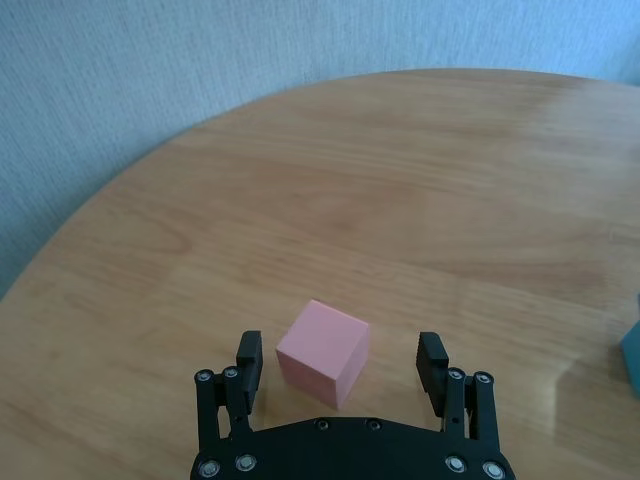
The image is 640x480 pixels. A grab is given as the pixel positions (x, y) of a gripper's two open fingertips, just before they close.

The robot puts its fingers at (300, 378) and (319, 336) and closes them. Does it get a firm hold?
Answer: No

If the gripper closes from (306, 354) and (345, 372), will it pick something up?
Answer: No

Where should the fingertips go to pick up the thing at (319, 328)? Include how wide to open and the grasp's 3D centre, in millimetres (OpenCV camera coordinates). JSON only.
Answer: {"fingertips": [[263, 391], [379, 331]], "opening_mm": 62, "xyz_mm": [4, 55, 186]}

